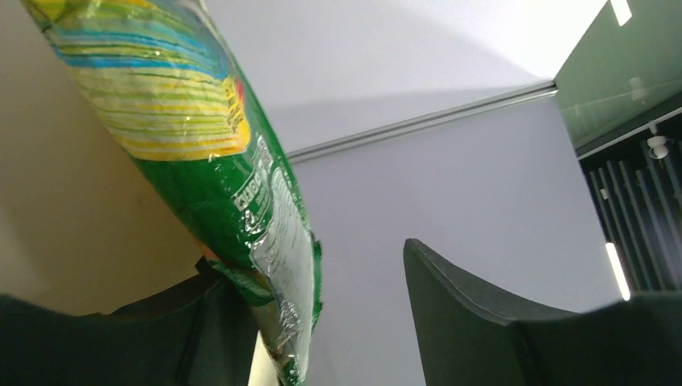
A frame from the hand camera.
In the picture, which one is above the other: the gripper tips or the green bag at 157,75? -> The green bag at 157,75
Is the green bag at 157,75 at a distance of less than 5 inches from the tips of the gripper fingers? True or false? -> True
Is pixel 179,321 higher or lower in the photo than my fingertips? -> Lower
